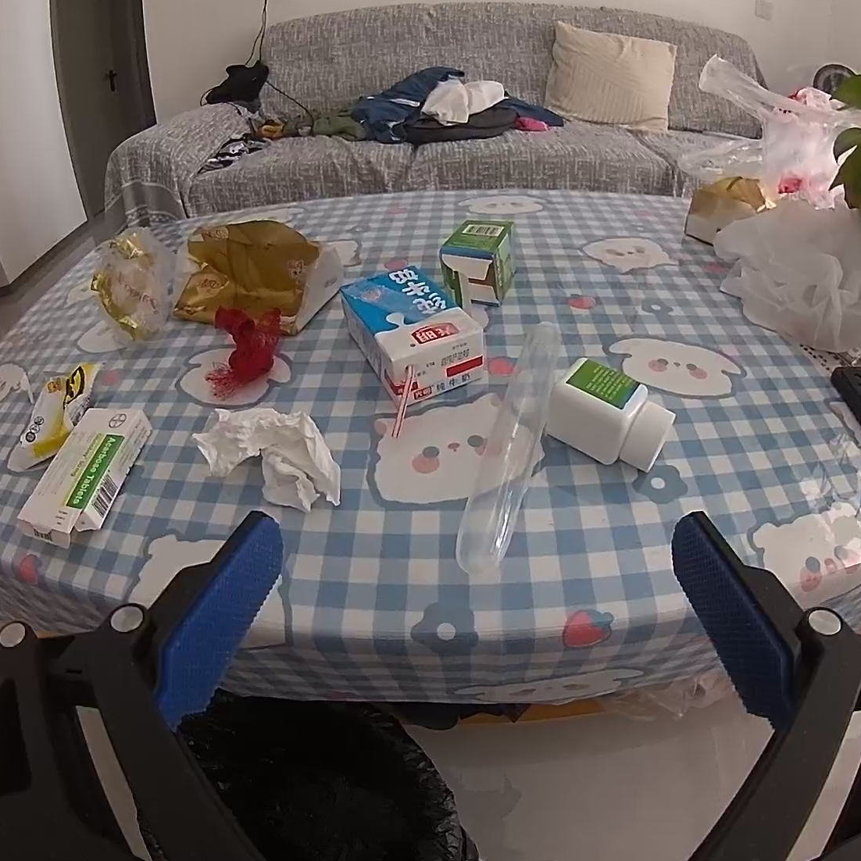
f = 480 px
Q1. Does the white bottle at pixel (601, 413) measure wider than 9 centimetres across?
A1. nope

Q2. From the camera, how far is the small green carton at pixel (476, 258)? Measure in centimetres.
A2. About 38.2 centimetres from the camera.

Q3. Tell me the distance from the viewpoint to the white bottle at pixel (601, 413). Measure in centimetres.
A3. Depth: 25.4 centimetres.

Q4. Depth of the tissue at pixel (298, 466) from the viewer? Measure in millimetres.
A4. 249 millimetres, roughly.

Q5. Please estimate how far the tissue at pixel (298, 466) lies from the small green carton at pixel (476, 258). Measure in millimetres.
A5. ~221 millimetres

